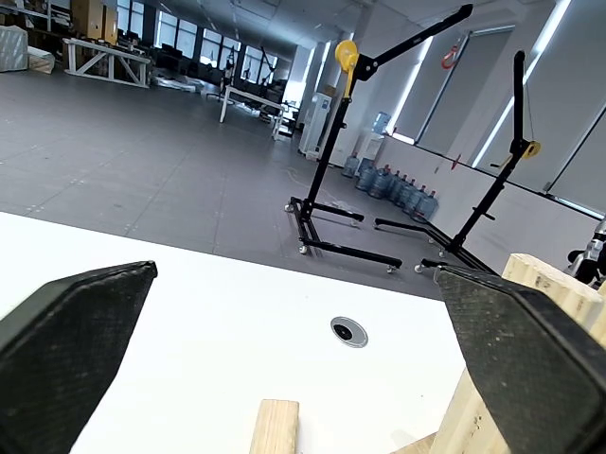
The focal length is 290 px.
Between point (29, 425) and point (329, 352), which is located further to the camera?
point (329, 352)

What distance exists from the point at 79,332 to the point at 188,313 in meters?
0.304

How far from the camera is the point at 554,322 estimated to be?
58 millimetres

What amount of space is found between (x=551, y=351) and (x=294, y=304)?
0.385 m

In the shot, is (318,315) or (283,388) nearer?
(283,388)

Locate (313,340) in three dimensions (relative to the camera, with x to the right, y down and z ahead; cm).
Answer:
(1.5, 12.2, 37.9)

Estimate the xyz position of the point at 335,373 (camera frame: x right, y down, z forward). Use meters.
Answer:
(0.039, 0.149, 0.342)

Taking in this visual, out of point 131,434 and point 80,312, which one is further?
point 131,434

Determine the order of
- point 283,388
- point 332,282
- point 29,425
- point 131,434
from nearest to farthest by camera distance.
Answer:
point 29,425
point 131,434
point 283,388
point 332,282

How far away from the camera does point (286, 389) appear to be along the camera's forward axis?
0.992 ft

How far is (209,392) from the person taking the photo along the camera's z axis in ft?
0.897

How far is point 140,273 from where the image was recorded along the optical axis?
89mm

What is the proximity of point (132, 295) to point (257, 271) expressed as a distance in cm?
38.5

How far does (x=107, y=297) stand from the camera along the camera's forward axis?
0.074 m

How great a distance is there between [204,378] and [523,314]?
0.286 meters

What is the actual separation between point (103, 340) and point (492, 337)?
0.096 meters

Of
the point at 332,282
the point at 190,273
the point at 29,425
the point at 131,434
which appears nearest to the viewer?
the point at 29,425

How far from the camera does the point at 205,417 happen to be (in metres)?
0.252

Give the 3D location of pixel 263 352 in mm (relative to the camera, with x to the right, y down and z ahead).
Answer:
(-46, 122, 335)

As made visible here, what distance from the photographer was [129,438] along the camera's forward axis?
21.7 cm

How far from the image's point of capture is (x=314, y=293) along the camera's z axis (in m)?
0.468

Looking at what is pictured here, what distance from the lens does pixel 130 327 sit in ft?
0.277

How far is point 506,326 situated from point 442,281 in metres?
0.027
